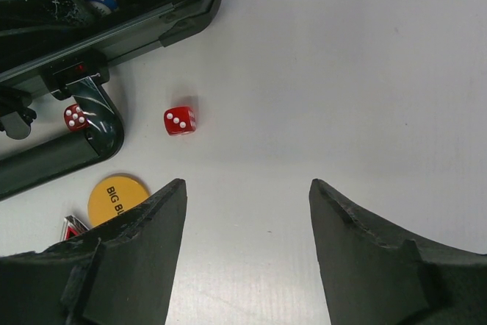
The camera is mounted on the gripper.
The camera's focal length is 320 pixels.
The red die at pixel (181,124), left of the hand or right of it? The answer is left.
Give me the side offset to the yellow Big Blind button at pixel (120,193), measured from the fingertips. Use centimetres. Estimate: 9.4 centimetres left.
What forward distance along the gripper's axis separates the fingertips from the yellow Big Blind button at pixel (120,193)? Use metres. 0.038 metres in the pointing direction.
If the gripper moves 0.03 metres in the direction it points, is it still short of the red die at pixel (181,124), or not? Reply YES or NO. YES.
